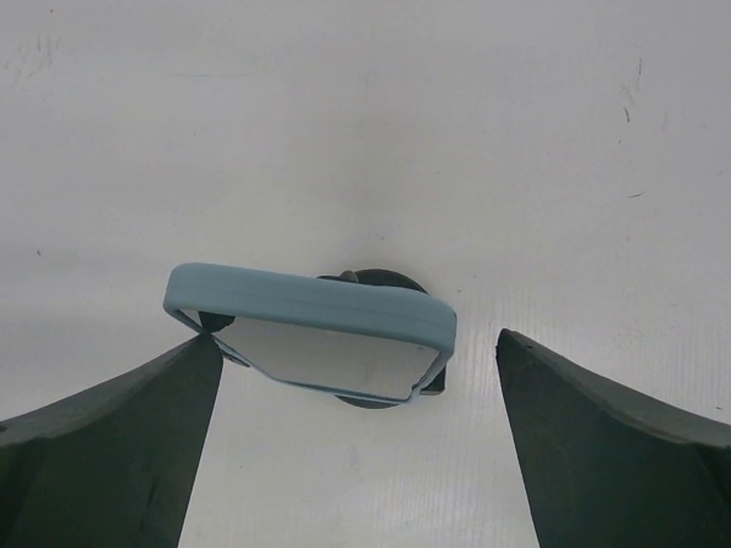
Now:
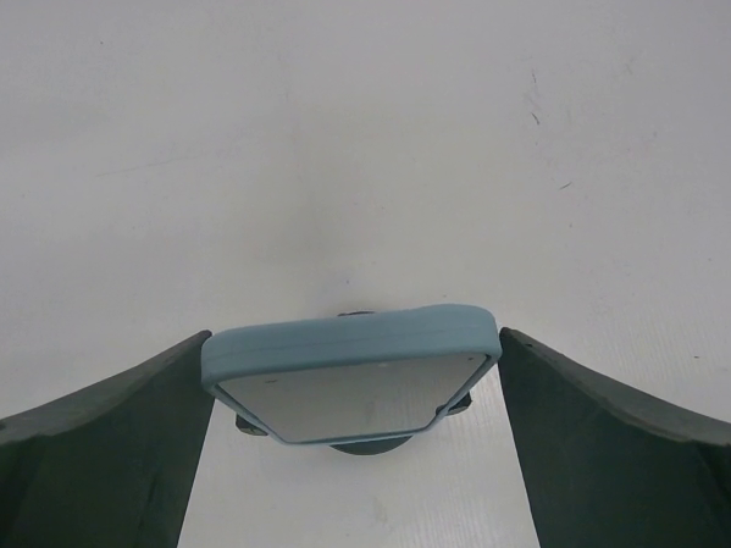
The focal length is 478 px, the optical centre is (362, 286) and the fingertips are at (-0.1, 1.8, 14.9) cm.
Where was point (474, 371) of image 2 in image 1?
[432, 361]
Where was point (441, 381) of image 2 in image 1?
[406, 362]
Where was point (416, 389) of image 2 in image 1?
[385, 364]
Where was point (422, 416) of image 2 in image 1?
[401, 389]
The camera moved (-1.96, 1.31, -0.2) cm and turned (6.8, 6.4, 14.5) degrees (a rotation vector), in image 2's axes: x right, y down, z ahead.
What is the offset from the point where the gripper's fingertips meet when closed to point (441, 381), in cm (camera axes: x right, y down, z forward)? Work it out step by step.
Match in image 1: (406, 362)
Lens distortion: small
With the camera's turn undone = (406, 362) rotated by (-6.8, -6.4, -14.5) degrees = (379, 413)
Disparity in x = 379 − 441 = -62 px
Pixels from centre = 379 − 362 = 17 px
Depth = (focal length × move right − pixels from centre × move ahead) ÷ disparity = (478 × (-1.96) − 17 × (-0.2)) ÷ (-62) = (-936.88 − (-3.4)) ÷ (-62) = -933.48 ÷ (-62) = 15.1 cm
Right of the camera = (x − centre x) × depth ÷ focal length = (441 − 362) × 15.1 ÷ 478 = 2.5 cm
Down from the camera = (y − centre y) × depth ÷ focal length = (381 − 286) × 15.1 ÷ 478 = 3.0 cm
From the fingertips = (right, down, depth) − fingertips = (2.5, 3.0, 15.1) − (-0.1, 1.8, 14.9) = (2.6, 1.2, 0.2) cm
Between the fingers? maybe
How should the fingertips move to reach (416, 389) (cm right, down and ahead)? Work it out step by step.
Match in image 1: (385, 364)
Lens distortion: small
With the camera's turn undone = (385, 364) rotated by (-6.8, -6.4, -14.5) degrees = (359, 421)
Disparity in x = 359 − 416 = -57 px
Pixels from centre = 359 − 362 = -3 px
Depth = (focal length × move right − pixels from centre × move ahead) ÷ disparity = (478 × (-1.96) − (-3) × (-0.2)) ÷ (-57) = (-936.88 − 0.6) ÷ (-57) = -937.48 ÷ (-57) = 16.4 cm
Right of the camera = (x − centre x) × depth ÷ focal length = (416 − 362) × 16.4 ÷ 478 = 1.9 cm
Down from the camera = (y − centre y) × depth ÷ focal length = (389 − 286) × 16.4 ÷ 478 = 3.5 cm
From the fingertips = (right, down, depth) − fingertips = (1.9, 3.5, 16.4) − (-0.1, 1.8, 14.9) = (2.0, 1.7, 1.5) cm
Between the fingers? no
